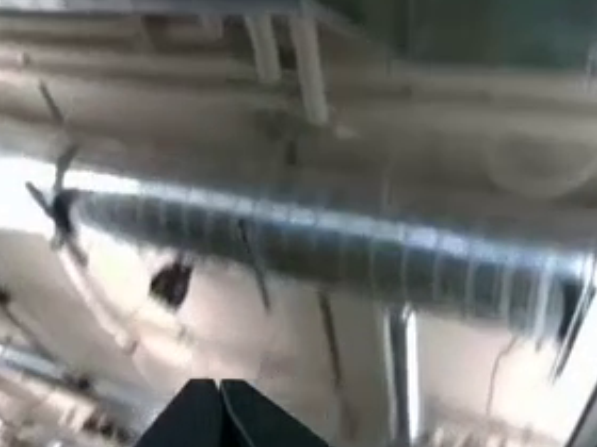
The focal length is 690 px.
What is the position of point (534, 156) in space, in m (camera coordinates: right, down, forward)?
(0.741, -0.209, 2.448)

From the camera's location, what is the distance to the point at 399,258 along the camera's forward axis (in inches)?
108.57

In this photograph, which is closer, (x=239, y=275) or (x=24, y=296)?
(x=239, y=275)

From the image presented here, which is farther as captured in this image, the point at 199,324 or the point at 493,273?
the point at 199,324

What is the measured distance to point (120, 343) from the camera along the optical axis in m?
4.193

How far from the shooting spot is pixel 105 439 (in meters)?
4.784

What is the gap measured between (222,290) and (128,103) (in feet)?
3.721

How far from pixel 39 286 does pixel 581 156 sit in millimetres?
2946

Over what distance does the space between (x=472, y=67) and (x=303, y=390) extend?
7.830 feet

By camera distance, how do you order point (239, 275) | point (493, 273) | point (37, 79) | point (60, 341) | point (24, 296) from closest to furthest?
point (493, 273)
point (37, 79)
point (239, 275)
point (24, 296)
point (60, 341)

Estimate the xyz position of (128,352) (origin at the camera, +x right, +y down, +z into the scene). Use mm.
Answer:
(-1077, 818, 4252)

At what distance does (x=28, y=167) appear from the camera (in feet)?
10.108

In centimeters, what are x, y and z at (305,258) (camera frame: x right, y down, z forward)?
(1.9, 14.8, 291.2)

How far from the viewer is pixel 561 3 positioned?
190.8 cm

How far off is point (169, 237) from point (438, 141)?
1239 millimetres

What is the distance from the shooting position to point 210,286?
11.634 feet

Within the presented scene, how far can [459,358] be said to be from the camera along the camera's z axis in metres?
3.301

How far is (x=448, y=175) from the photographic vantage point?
2.612 metres

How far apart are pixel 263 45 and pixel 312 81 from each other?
0.690 feet

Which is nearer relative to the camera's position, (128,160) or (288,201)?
(288,201)

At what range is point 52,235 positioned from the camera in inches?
133.47

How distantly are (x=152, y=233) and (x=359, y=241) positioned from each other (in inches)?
37.27

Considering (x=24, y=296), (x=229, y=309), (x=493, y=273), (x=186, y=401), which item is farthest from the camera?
(x=24, y=296)
